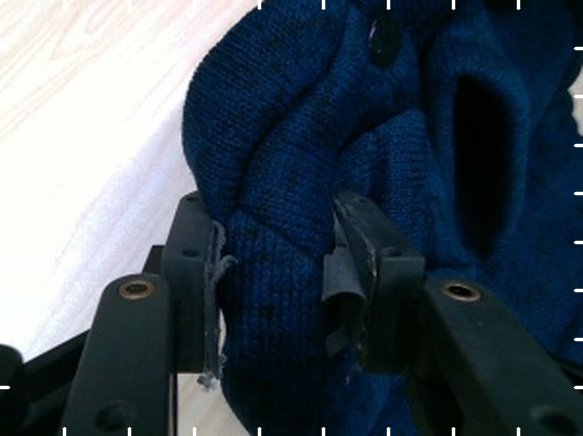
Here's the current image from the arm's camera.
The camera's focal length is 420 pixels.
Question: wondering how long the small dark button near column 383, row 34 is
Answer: 1.2 centimeters

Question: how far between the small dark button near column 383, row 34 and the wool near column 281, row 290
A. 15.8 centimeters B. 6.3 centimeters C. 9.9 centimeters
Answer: B. 6.3 centimeters

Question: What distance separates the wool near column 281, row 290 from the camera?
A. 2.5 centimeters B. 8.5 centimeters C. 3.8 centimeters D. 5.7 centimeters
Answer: B. 8.5 centimeters

